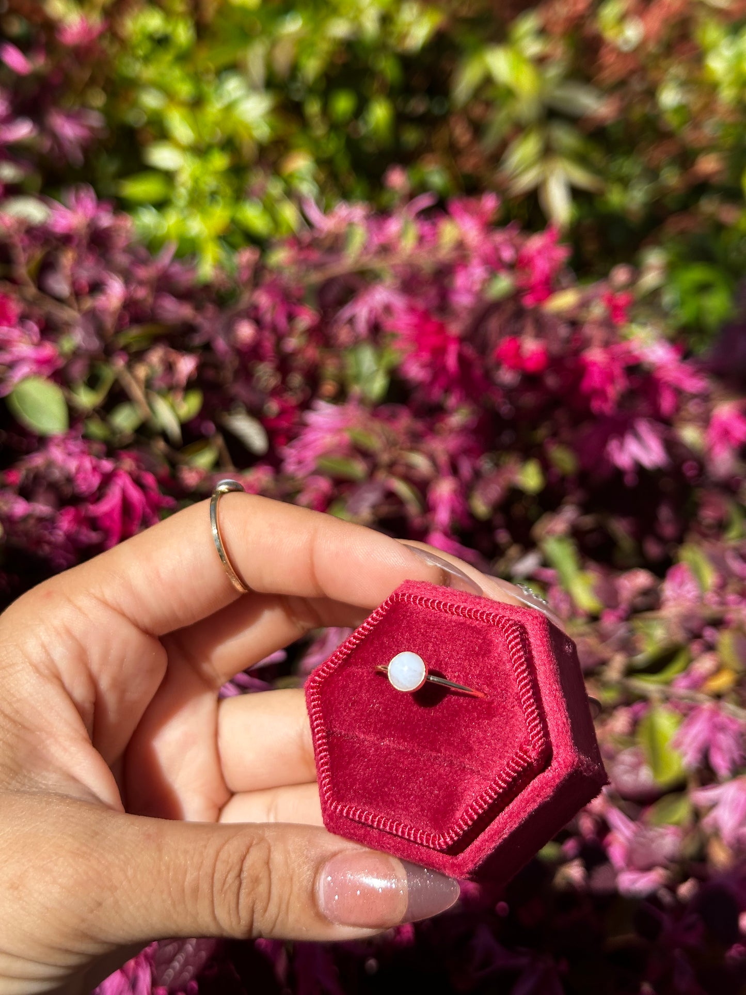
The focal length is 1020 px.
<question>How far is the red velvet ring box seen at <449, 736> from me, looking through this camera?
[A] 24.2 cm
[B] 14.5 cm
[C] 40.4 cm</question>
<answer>B</answer>
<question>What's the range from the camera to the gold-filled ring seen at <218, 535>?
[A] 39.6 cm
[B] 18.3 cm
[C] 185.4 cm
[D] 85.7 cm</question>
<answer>B</answer>
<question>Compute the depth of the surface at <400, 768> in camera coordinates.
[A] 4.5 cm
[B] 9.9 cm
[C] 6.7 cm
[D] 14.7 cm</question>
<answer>D</answer>
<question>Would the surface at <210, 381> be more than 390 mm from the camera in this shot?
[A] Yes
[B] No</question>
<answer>B</answer>
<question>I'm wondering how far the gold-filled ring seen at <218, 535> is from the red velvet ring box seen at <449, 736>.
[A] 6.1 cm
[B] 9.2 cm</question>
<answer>A</answer>
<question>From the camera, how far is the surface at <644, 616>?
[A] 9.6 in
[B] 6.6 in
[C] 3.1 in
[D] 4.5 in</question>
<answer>A</answer>
